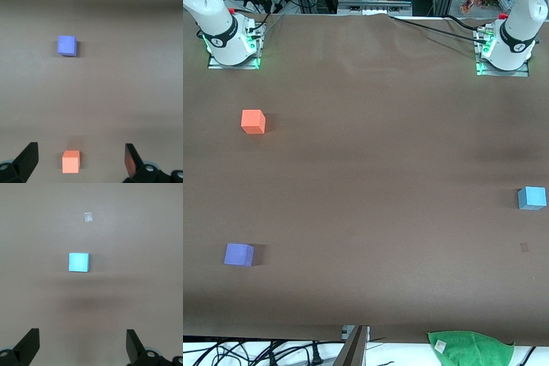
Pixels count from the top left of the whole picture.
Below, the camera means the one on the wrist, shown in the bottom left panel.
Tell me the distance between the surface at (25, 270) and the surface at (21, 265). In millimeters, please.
I get 23 millimeters.
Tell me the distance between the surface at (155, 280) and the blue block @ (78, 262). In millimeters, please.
I get 288 millimeters.
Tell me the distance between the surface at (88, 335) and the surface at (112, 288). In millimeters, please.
I get 216 millimeters.
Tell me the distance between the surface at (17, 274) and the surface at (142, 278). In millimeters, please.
I get 466 millimeters.
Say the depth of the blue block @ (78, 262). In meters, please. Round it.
Close to 0.49 meters.
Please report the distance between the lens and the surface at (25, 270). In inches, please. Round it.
Around 22 inches.
